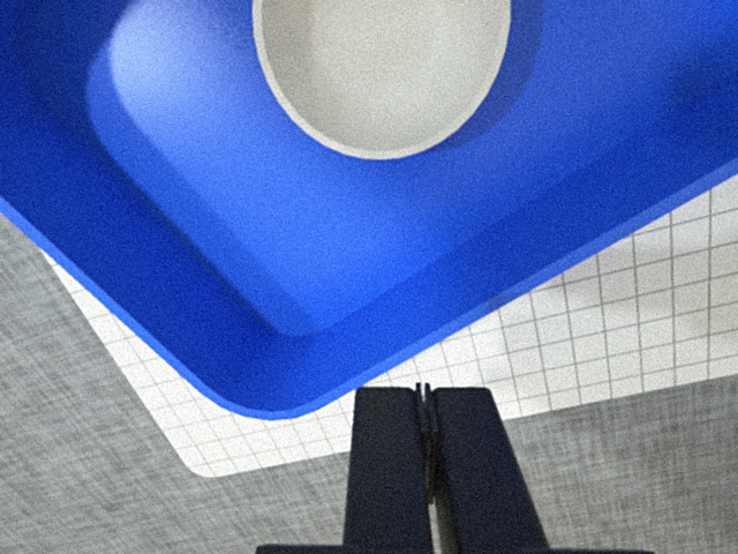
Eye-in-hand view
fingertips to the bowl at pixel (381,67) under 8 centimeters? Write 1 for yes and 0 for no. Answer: 0
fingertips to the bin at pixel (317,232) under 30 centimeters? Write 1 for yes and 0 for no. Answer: 1
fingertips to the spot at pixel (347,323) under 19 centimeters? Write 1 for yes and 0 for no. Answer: 1
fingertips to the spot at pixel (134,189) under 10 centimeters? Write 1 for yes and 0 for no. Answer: 0
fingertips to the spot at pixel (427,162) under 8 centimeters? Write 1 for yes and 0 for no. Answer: 0
